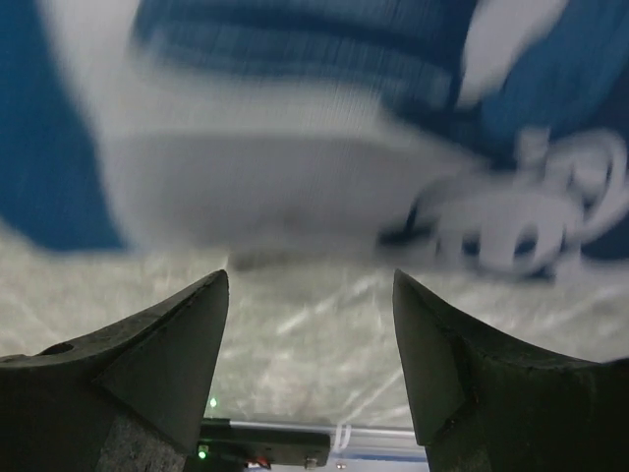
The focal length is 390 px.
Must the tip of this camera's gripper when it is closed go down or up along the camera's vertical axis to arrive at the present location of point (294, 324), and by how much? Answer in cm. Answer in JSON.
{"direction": "down", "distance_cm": 2.5}

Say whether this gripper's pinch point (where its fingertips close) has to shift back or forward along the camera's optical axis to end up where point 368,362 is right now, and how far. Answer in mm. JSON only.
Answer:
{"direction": "forward", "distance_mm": 66}

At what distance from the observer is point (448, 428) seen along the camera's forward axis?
82mm

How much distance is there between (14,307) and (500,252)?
222 millimetres

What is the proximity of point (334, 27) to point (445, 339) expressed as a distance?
0.07 m

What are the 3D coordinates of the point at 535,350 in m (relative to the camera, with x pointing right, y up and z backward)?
(0.042, -0.023, -0.076)

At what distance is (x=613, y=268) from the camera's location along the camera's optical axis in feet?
0.49

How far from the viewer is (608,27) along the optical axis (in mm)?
85

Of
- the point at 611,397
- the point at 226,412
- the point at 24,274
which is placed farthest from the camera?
the point at 226,412

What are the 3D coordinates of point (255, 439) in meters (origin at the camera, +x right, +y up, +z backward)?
(-0.054, -0.163, -0.305)

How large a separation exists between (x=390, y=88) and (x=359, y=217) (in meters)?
0.05

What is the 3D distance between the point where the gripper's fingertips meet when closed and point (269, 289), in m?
0.03

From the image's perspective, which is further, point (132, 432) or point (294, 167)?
point (294, 167)

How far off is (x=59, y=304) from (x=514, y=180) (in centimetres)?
20.1

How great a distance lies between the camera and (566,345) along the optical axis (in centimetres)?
19.7

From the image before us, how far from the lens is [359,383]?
23.7cm

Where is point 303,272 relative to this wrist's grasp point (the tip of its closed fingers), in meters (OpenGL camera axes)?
(-0.003, 0.003, -0.008)

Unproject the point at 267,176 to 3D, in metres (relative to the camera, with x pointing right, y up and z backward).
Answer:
(-0.017, 0.018, -0.121)

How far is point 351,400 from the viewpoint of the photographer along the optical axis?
258mm

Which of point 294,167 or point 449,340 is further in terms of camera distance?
point 294,167

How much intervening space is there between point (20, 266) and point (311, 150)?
0.14 m

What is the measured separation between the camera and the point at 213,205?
13.4 centimetres

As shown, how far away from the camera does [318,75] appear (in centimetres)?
9.6

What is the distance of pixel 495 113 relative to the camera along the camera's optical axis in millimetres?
102

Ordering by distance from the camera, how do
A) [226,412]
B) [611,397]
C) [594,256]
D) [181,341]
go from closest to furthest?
[611,397]
[181,341]
[594,256]
[226,412]

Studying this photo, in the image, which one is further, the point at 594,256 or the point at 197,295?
the point at 594,256
